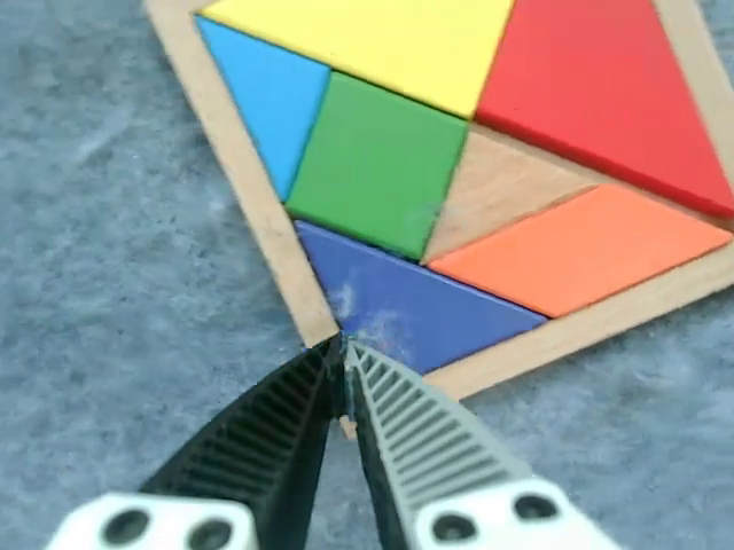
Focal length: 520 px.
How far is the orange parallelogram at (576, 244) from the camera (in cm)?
12.8
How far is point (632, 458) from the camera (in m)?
0.141
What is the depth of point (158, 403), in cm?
13.9
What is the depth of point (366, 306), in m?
0.132
